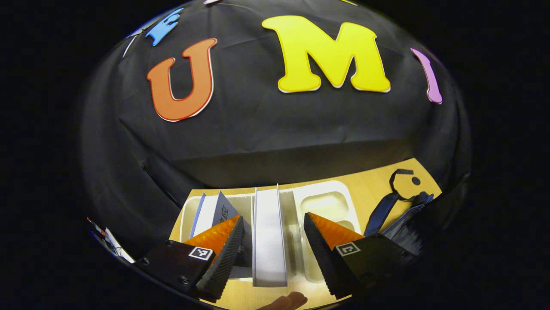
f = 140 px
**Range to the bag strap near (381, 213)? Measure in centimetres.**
28.0

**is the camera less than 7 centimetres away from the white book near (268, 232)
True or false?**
False.

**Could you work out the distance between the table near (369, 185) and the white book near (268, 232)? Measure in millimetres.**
442

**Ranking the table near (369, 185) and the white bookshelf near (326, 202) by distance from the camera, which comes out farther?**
table

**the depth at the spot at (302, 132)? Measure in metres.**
0.375

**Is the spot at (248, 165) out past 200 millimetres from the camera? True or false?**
True.

